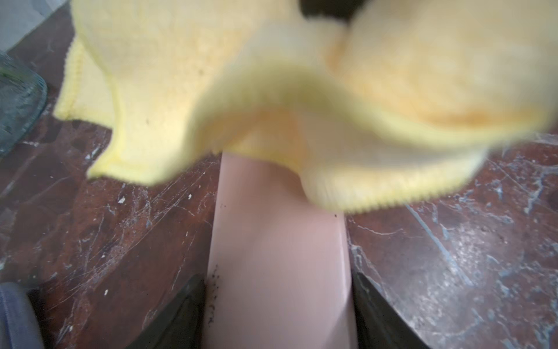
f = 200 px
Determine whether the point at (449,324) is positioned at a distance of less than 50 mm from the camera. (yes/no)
no

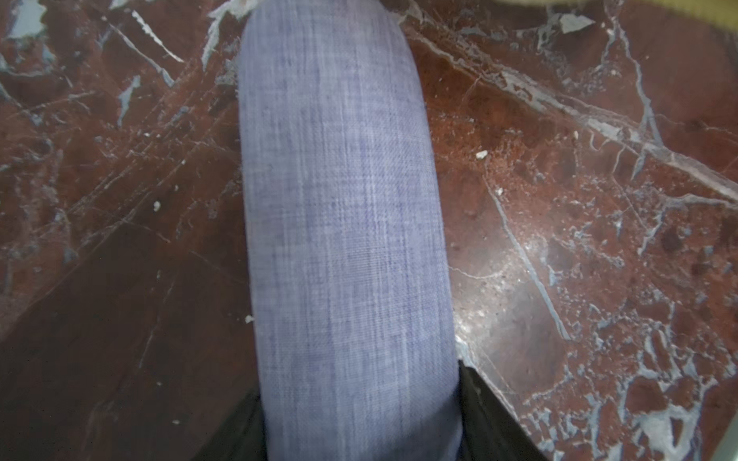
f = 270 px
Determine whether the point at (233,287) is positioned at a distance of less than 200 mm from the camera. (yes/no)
yes

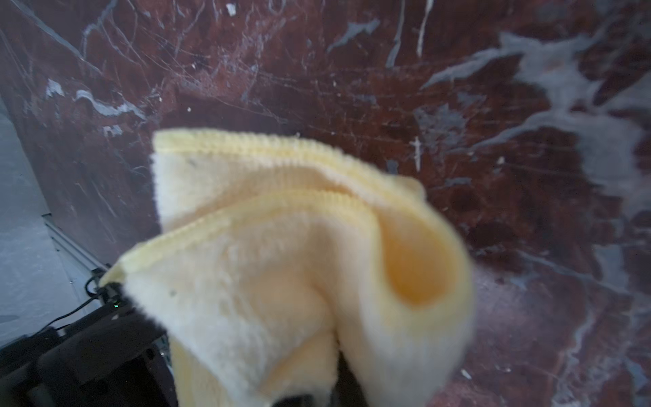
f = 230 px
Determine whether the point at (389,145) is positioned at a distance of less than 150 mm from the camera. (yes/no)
yes

